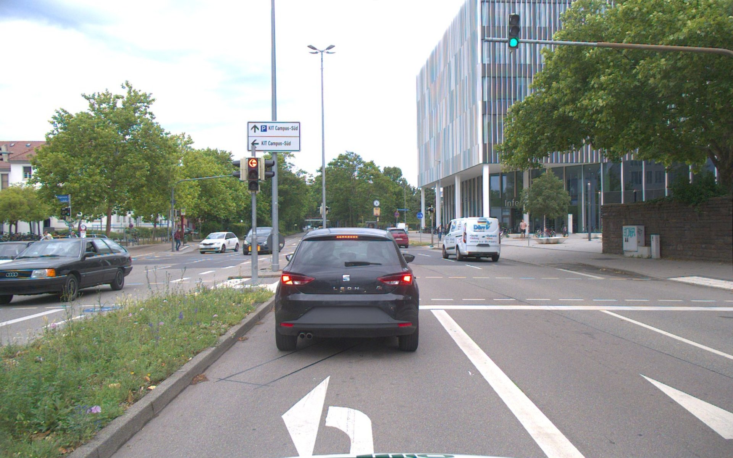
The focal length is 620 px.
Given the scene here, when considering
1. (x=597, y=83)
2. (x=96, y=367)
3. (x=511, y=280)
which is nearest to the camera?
(x=96, y=367)

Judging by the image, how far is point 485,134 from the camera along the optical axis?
7075cm

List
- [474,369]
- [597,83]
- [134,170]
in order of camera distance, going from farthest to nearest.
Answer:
1. [134,170]
2. [597,83]
3. [474,369]

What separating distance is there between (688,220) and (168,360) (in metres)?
23.5

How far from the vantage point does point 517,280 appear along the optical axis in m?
17.4

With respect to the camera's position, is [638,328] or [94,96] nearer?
[638,328]

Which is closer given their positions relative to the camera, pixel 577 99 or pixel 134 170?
pixel 577 99

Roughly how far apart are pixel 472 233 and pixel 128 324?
70.5 feet

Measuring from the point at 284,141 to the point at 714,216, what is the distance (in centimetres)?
1598

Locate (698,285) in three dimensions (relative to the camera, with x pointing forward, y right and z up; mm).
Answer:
(16279, 8594, -1519)

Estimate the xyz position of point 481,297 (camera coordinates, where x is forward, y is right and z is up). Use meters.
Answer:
(12.89, 2.27, -1.45)

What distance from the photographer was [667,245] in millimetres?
25791

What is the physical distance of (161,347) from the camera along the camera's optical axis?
22.0 feet

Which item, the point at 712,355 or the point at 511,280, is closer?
the point at 712,355

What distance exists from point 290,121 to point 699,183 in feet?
51.0

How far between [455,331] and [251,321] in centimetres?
296

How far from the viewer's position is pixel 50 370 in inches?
175

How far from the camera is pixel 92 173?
44809 millimetres

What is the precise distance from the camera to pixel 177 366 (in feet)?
18.6

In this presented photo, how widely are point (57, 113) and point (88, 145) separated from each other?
386cm

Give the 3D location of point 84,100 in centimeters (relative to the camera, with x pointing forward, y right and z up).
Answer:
(4718, -2202, 914)

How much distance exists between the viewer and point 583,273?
20.5 metres

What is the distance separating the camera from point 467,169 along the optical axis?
7868 centimetres
